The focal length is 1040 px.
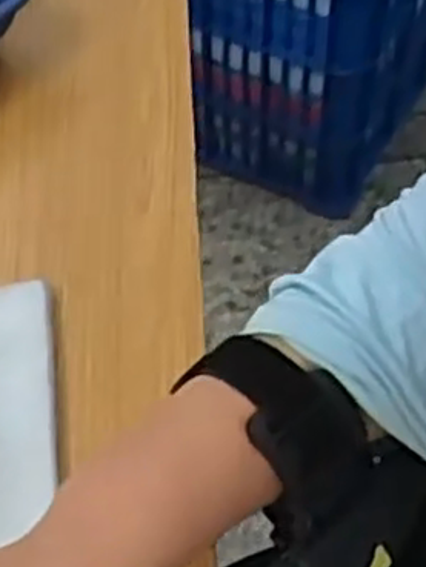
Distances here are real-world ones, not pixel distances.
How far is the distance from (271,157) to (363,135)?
4.82 inches

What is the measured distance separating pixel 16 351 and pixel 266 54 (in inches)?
34.93

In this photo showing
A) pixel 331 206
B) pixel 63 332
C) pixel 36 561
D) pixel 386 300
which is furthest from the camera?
pixel 331 206

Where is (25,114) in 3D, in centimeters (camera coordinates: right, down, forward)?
(-10.0, -9.0, 55.5)

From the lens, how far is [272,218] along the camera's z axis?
1.417 meters

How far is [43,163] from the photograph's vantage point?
1.754 feet

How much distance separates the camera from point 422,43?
1413mm

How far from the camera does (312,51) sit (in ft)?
4.041

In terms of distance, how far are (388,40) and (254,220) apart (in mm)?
298

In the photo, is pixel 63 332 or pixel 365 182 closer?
pixel 63 332

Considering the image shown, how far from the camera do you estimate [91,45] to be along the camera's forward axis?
59.4 cm

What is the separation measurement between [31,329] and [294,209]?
3.219 feet

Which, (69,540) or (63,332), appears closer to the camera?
(69,540)

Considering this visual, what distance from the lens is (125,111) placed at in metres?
0.560

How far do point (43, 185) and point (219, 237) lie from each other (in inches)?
34.65

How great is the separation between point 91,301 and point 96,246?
0.033 m

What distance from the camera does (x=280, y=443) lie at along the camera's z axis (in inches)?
13.70

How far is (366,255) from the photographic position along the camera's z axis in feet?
1.234

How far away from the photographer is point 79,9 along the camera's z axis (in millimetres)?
616

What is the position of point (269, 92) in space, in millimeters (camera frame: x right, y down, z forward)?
(69, -236, 1322)

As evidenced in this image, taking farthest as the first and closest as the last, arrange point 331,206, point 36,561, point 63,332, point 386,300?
point 331,206
point 63,332
point 386,300
point 36,561

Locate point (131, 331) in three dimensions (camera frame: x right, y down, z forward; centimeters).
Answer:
(-3.8, 2.2, 47.9)
